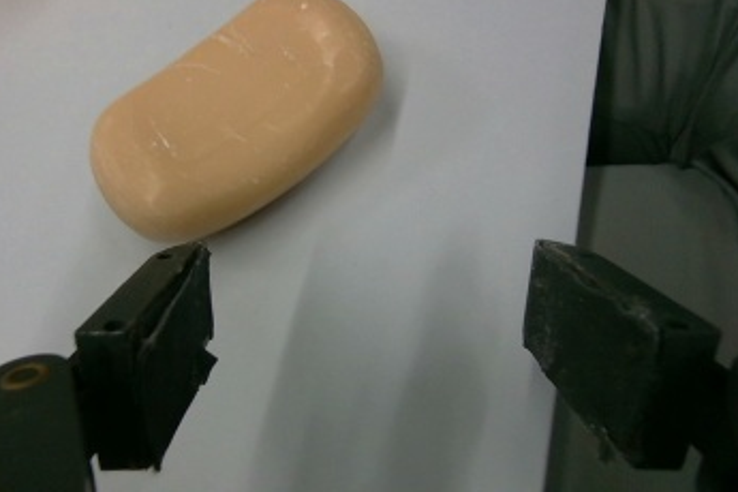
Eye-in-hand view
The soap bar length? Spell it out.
Nine centimetres.

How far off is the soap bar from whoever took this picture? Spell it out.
Fourteen centimetres.

